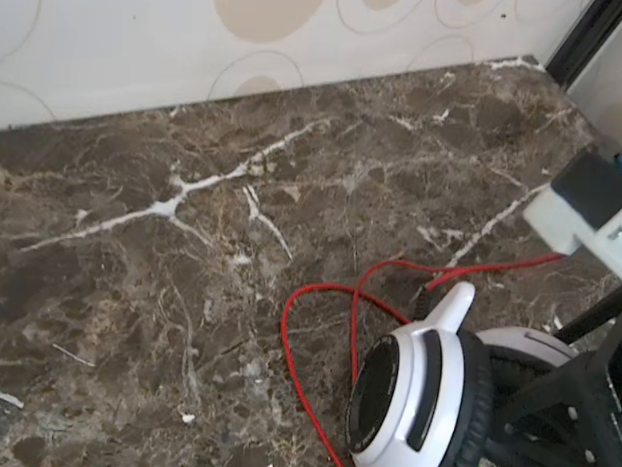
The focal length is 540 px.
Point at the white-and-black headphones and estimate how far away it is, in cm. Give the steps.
Location: (434, 377)
Edges: (377, 343), (489, 434)
Size in the image = √((489 - 377)² + (434 - 343)²) = 144 px
Actual size ≈ 7.2 cm
Distance = focal length × actual size / size in the image = 540 × 7.2 / 144 = 27.0 cm
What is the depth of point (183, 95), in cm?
45.7
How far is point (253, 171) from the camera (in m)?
0.438
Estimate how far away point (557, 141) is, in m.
0.576
